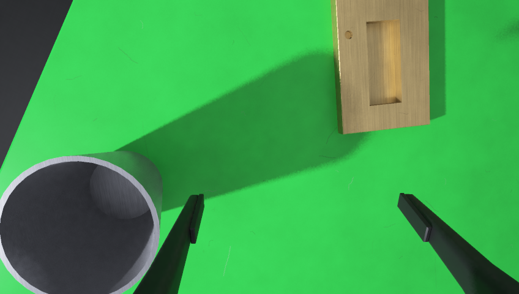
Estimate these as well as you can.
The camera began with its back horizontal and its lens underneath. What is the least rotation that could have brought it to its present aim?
Approx. 11°.
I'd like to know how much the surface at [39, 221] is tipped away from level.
Approx. 82°.
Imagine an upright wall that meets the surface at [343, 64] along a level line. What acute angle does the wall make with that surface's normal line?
Approx. 1°.
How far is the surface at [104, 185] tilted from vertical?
Approx. 90°.
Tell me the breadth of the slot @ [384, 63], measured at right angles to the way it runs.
Approx. 0.03 meters.
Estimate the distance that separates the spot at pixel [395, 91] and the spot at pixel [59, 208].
Approx. 0.28 meters.
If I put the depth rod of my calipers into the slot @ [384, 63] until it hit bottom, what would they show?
Approx. 0.01 meters.
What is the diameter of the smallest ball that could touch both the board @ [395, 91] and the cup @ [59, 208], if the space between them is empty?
Approx. 0.15 meters.
